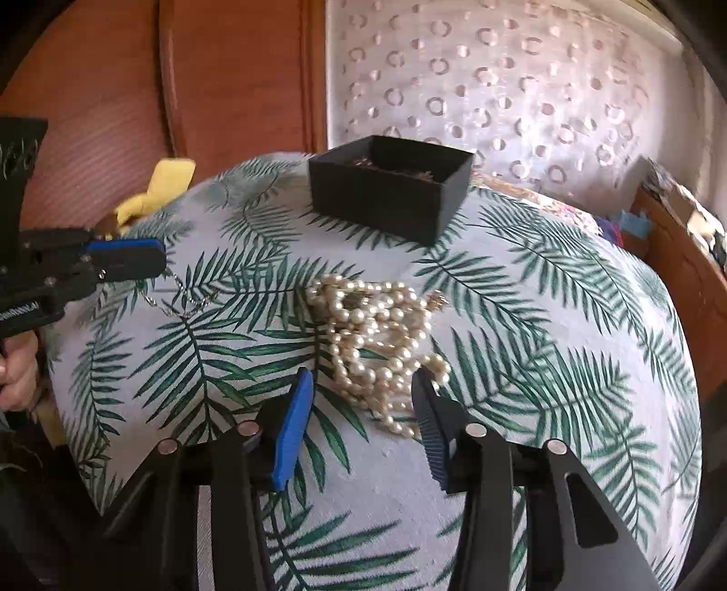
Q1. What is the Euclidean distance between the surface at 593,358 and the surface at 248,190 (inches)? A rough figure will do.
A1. 16 inches.

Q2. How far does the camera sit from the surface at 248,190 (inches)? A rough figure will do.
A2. 13 inches.

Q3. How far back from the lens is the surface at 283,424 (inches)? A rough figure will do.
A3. 3 inches.

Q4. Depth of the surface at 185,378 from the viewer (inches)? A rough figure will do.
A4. 5 inches.

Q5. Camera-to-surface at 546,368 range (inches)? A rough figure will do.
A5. 6 inches.

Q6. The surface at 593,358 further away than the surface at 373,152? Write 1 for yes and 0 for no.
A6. 0

